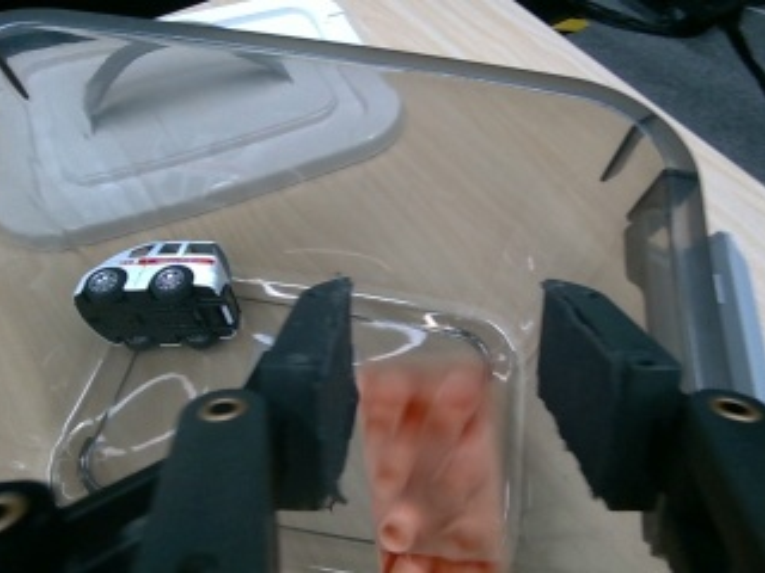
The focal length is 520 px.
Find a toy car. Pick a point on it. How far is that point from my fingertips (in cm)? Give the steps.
Where the fingertips would meet: at (444, 316), depth: about 11.2 cm
Toy car: at (151, 299), depth: about 21.3 cm
Ahead = object depth - fingertip depth = 21.3 - 11.2 = 10.1 cm
Right of the fingertips: about -11.2 cm
Down from the fingertips: about -0.1 cm
Total distance = sqrt(ahead^2 + right^2 + down^2) = sqrt(10.1^2 + (-11.2)^2 + (-0.1)^2) = 15.1 cm
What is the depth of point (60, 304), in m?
0.260
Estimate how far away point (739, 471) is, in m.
0.055
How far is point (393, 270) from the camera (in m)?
0.276
